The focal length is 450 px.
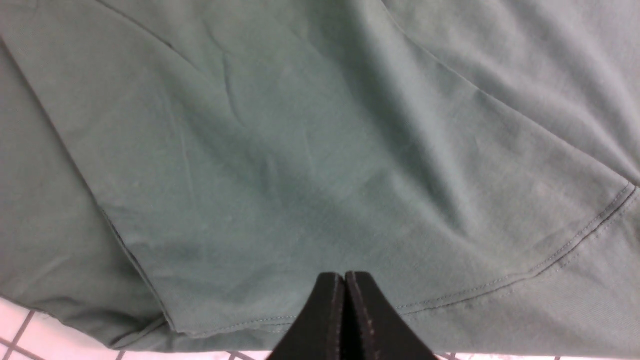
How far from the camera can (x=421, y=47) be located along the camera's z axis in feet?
0.844

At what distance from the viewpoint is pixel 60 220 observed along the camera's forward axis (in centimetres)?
22.6

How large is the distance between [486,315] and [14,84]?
0.895ft

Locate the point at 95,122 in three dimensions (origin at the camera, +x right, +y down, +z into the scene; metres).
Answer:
(-0.123, -0.034, 0.239)

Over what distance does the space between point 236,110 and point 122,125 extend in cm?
5.9

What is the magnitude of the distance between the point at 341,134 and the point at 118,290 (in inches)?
5.30

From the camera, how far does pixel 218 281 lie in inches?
8.54

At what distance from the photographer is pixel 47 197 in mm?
229

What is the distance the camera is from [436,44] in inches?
10.18

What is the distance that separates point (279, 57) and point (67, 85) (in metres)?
0.114

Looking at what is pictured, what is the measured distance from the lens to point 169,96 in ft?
0.801

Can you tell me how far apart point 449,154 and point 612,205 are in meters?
0.089

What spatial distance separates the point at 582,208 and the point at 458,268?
0.075 m

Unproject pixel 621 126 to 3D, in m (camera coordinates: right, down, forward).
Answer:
(0.161, -0.034, 0.250)

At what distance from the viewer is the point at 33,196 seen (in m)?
0.229

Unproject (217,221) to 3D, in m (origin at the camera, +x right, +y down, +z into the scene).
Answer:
(-0.056, 0.017, 0.228)

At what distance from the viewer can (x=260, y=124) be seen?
24.2 cm

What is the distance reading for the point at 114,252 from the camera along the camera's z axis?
22.3cm
